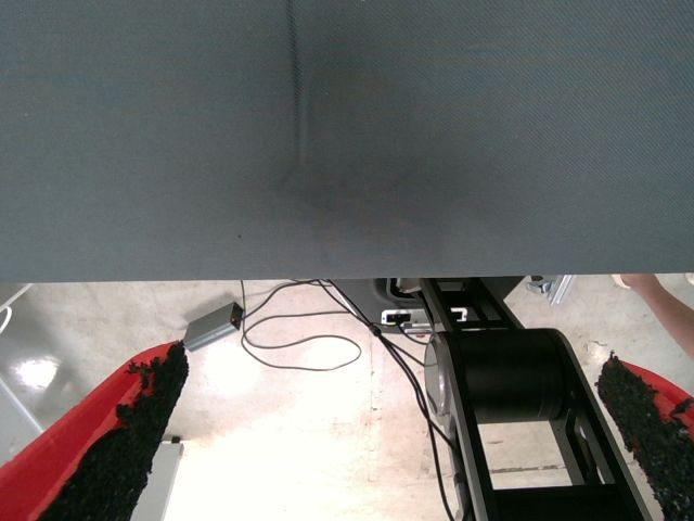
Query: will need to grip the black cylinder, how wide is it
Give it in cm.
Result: About 12.6 centimetres.
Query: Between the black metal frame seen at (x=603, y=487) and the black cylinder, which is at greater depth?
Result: the black cylinder
